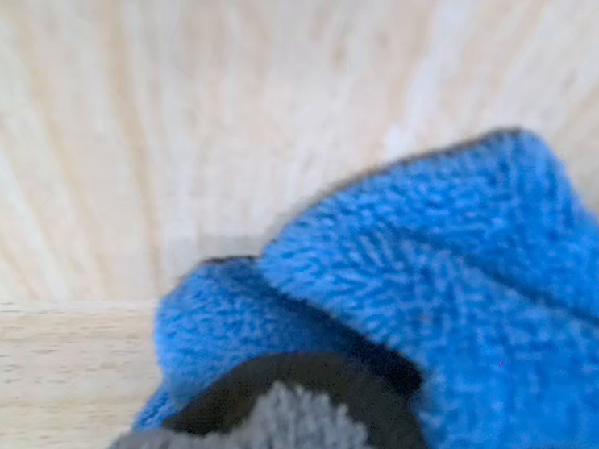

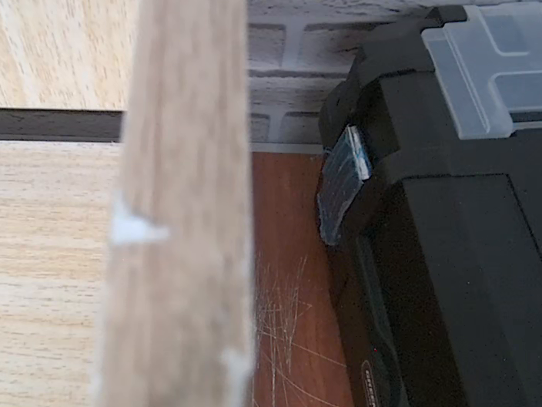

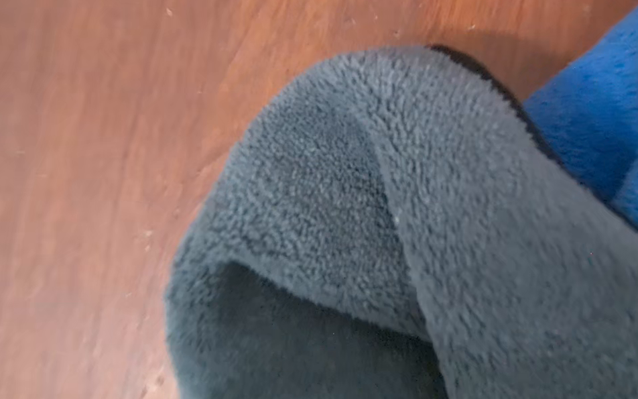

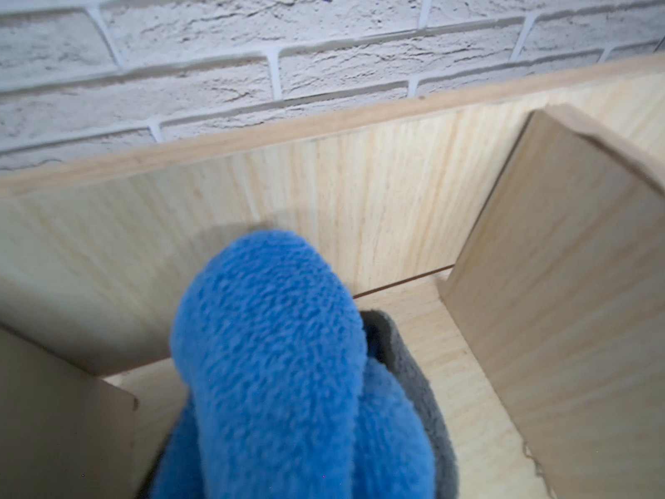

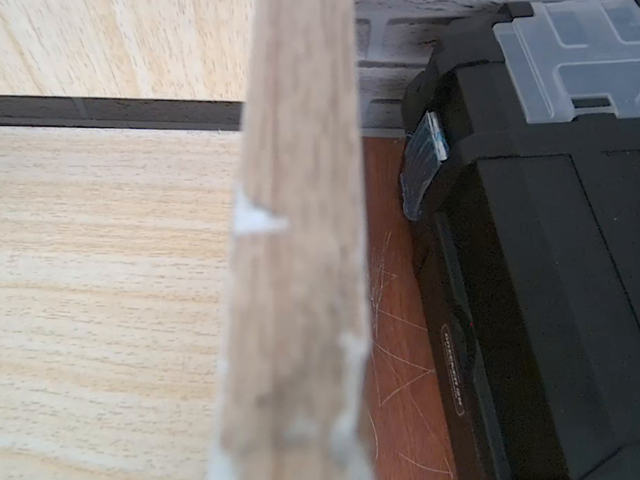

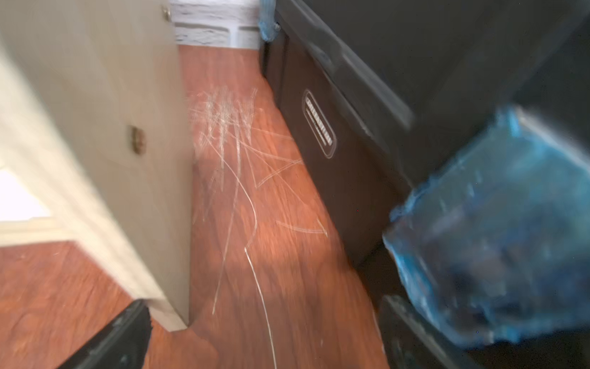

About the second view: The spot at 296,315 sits 42.8 centimeters from the camera.
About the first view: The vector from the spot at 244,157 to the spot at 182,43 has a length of 1.9 centimeters.
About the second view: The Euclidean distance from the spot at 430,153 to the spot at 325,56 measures 18.8 centimeters.
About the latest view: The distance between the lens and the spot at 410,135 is 10.2 centimeters.
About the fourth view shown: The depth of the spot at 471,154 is 9.6 centimeters.
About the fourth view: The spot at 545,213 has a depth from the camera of 9.5 centimeters.
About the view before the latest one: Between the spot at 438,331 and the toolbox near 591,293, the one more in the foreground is the toolbox near 591,293.
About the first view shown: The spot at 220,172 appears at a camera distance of 7.8 centimeters.
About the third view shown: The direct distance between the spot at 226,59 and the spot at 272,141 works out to 6.7 centimeters.
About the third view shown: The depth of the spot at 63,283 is 16.7 centimeters.
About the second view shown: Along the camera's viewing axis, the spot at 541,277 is 26.9 centimeters out.
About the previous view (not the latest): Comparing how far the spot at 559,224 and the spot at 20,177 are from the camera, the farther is the spot at 559,224.
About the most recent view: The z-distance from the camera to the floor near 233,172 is 21.1 centimeters.
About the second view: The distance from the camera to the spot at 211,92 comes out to 5.9 centimeters.
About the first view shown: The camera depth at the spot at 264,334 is 7.7 centimeters.
